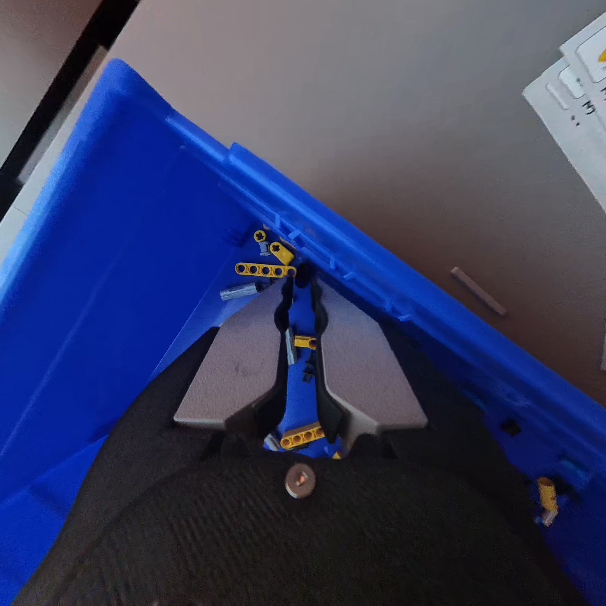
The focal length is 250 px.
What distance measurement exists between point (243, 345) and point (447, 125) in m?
0.165

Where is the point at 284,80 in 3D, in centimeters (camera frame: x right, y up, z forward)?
(-1.1, 13.3, 15.1)

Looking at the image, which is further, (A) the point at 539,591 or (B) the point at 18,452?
(B) the point at 18,452

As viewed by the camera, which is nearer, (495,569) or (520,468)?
(495,569)

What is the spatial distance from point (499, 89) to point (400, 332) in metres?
0.149

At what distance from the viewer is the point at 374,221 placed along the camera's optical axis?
0.155 metres

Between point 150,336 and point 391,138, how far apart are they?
0.594 ft

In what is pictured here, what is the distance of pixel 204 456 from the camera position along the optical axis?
5.7cm

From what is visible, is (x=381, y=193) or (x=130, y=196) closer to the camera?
(x=130, y=196)

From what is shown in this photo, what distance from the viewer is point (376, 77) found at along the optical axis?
0.480 ft

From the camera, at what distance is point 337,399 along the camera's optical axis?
69mm

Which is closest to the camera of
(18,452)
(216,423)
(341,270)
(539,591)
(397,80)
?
(539,591)

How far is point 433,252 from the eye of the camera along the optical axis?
15.4cm

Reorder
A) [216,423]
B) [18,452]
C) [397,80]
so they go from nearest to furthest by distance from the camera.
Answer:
[216,423], [18,452], [397,80]

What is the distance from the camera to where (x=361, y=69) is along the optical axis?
147mm

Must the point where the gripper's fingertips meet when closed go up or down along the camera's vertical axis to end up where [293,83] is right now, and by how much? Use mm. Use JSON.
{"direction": "up", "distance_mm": 115}

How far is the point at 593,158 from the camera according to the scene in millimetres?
136

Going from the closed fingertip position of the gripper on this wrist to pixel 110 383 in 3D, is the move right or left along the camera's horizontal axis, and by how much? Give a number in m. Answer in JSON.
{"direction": "left", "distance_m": 0.107}

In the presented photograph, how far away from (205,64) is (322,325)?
6.97 inches

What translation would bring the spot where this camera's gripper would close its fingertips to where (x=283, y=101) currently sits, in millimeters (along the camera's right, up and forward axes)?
(-12, 106, 1)

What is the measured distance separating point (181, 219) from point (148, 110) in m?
0.043

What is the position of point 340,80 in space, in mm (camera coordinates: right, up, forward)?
(22, 130, 148)

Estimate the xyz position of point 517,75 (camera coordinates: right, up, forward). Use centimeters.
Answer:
(11.7, 12.4, 13.9)

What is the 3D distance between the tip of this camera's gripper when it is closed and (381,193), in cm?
6.9

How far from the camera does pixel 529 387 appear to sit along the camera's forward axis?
0.062 m

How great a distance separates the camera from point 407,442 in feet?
0.197

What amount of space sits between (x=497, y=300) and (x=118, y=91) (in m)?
0.192
